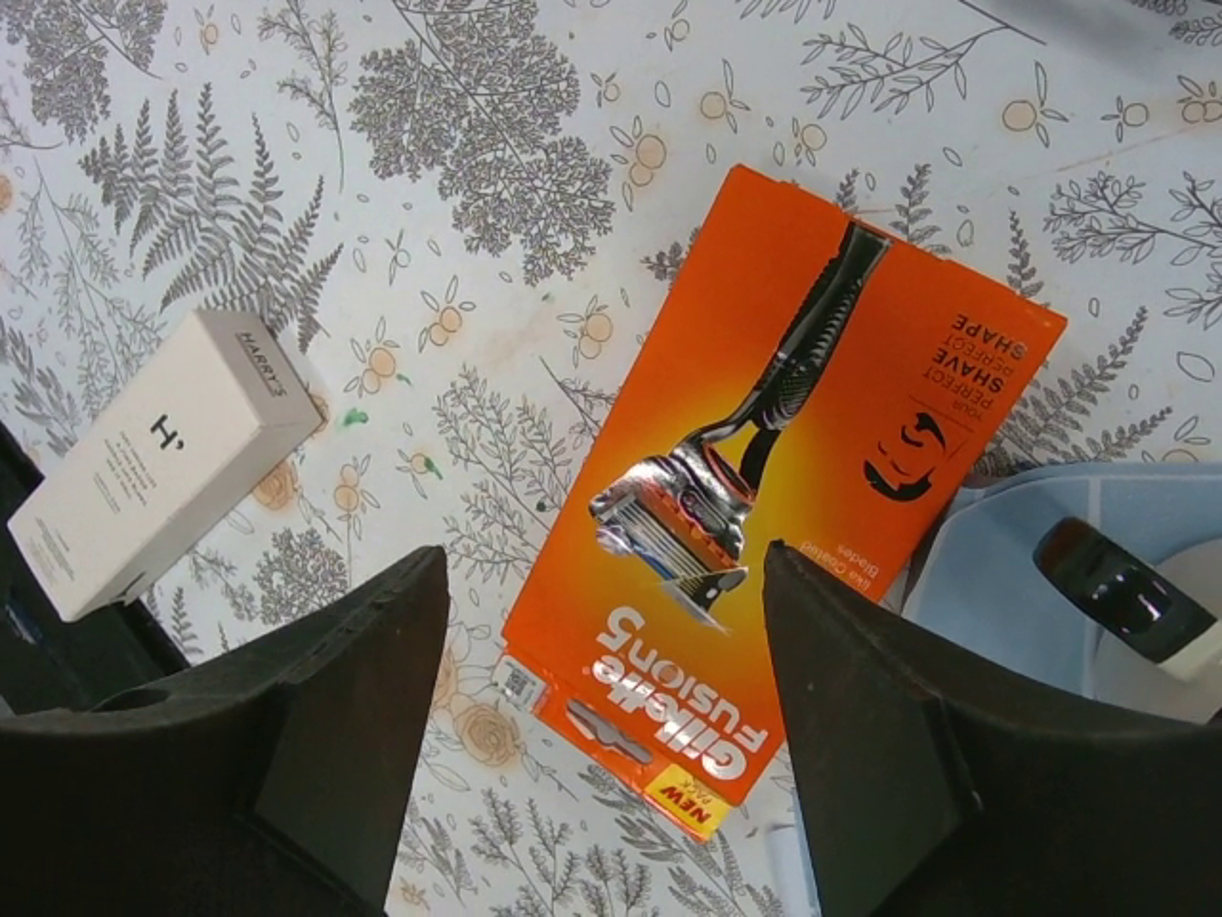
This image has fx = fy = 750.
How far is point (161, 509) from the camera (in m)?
0.31
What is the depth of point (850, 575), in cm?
21.9
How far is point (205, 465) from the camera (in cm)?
29.7
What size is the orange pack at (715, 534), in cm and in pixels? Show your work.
True size ~ 19.7 cm
Opposite edges: (581, 747), (902, 242)
Apparent size = sqrt((902 - 581)**2 + (747 - 242)**2) = 598 px
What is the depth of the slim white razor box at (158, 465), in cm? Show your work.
True size ~ 6.4 cm
Opposite edges: (106, 411), (215, 523)
Apparent size = sqrt((215 - 106)**2 + (523 - 411)**2) = 156 px
Distance = focal length * true size / apparent size = 750 * 6.4 / 156 = 30.8 cm
